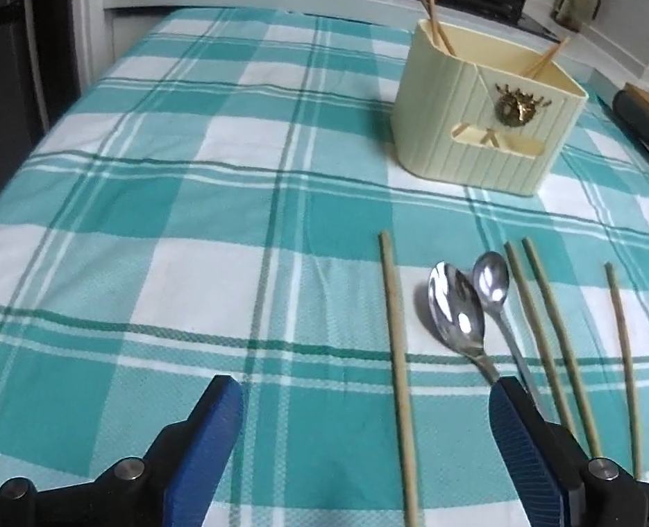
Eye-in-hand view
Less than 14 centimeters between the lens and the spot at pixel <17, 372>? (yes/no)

No.

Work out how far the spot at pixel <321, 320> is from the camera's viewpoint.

27.1 centimeters.

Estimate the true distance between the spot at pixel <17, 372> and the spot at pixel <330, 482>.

19.8 centimeters.

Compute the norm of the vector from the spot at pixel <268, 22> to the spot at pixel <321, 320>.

59.9 centimeters.

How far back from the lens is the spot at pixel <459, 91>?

32.6 centimeters.

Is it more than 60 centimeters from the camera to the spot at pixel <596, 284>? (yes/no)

No.

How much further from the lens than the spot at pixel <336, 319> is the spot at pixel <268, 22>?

37.9 centimeters.

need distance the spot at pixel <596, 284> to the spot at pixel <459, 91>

21.3 centimeters.

